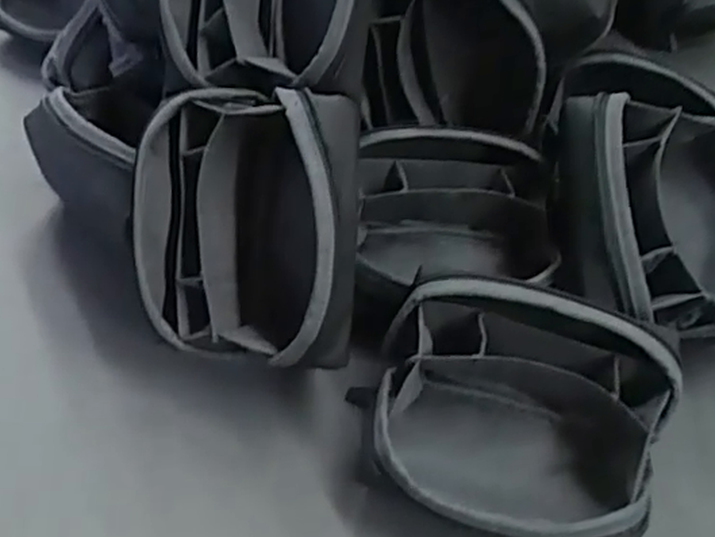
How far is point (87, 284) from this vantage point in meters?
0.58

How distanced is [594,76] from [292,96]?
296 millimetres

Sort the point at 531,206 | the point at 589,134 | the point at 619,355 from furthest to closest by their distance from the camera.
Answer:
the point at 531,206 > the point at 589,134 > the point at 619,355

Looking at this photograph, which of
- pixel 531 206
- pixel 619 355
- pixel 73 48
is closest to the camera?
pixel 619 355

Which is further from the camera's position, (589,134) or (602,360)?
(589,134)

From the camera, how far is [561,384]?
0.46 meters

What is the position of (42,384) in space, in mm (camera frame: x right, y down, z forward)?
(-223, 82, 541)

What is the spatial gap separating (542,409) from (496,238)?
0.531 ft

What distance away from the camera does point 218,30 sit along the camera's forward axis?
1.690ft

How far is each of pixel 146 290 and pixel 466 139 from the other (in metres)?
0.25

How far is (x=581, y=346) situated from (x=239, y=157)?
23.5 cm

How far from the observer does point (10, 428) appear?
0.52m

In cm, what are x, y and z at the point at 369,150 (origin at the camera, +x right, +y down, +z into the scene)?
(0.9, -8.6, 56.0)

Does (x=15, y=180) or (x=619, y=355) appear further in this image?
(x=15, y=180)

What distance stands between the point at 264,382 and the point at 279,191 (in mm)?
124

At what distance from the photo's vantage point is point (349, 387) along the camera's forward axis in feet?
1.70

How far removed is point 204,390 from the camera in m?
0.50

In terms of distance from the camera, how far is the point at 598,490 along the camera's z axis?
1.501 ft

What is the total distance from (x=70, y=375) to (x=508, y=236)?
1.107ft

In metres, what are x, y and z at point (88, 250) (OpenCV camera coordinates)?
(-0.206, -0.013, 0.587)

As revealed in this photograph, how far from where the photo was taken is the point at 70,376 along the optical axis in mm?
542

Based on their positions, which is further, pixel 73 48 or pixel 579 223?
pixel 73 48

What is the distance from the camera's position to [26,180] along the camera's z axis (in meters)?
0.67
